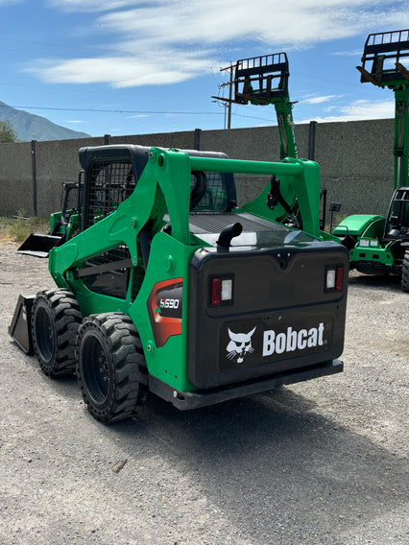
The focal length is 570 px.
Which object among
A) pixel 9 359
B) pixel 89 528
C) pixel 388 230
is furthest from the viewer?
pixel 388 230

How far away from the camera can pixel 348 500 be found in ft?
11.1

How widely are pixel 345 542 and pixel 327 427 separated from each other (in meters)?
1.49

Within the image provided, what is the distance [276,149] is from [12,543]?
14.9m

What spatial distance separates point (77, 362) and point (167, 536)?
1917 millimetres

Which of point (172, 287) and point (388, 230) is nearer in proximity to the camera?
point (172, 287)

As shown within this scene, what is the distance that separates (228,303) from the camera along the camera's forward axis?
370 cm

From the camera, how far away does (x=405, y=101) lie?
11.5 m

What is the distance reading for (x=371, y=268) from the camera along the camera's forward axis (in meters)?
10.9

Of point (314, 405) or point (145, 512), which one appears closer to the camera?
point (145, 512)

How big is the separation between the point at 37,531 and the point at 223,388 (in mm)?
1456

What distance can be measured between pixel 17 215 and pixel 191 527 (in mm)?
21359

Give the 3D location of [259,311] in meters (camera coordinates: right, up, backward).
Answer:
(0.37, -0.26, -3.86)

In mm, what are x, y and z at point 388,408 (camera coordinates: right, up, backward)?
(1578, -1166, -4882)

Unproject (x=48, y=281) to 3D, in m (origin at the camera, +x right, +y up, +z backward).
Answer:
(-2.93, -0.17, -10.65)

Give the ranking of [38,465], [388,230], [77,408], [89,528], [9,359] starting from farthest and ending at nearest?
[388,230] → [9,359] → [77,408] → [38,465] → [89,528]

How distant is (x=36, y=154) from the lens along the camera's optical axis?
22.5 metres

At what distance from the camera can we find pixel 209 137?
59.5 feet

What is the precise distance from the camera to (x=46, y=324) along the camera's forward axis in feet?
18.4

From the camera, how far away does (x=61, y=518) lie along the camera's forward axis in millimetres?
3160

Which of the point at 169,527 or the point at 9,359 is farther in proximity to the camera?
the point at 9,359

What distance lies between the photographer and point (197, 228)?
4339mm

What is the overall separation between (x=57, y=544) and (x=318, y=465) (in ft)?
5.81
